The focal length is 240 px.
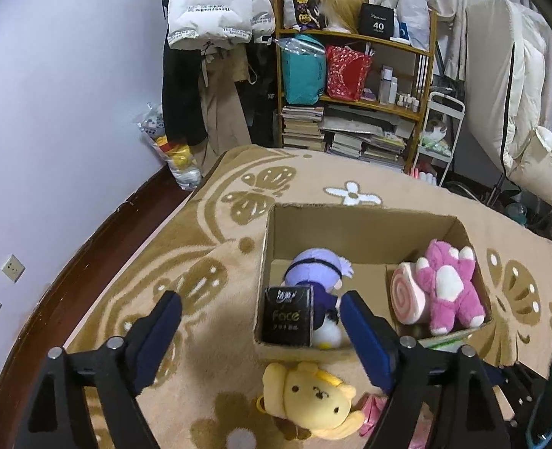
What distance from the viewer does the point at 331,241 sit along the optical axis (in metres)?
0.283

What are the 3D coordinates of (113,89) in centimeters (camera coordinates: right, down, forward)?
(-69.4, -60.2, 71.4)

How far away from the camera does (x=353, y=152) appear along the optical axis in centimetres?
110.3

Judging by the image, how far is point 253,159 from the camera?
1.851 ft

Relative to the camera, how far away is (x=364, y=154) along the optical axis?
1.107 metres

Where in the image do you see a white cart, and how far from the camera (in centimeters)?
(440, 134), 87.7 centimeters

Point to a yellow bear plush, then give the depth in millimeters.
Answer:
[314,399], 170 millimeters

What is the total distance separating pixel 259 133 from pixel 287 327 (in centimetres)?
111.5

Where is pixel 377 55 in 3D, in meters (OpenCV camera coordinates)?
(0.525, -0.852, 0.878)

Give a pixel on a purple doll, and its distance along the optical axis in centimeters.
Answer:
(318, 268), 24.9 centimeters

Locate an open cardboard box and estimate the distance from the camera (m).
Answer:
(364, 218), 0.251 m

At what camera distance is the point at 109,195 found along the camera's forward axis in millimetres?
907

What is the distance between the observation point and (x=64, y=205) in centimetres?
67.2

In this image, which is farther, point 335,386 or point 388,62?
point 388,62

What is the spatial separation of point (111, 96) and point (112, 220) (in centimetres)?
59.1

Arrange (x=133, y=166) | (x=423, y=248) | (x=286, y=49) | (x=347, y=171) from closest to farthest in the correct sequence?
(x=423, y=248) < (x=347, y=171) < (x=286, y=49) < (x=133, y=166)

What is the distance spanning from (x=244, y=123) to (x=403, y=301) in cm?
102.0

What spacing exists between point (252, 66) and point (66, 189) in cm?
102.9

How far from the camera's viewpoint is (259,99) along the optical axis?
1071 mm

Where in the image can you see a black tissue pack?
(289, 317)

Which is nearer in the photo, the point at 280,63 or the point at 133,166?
the point at 280,63

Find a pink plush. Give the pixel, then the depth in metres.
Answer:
[448, 287], 0.193 metres

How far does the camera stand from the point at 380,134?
1.014m
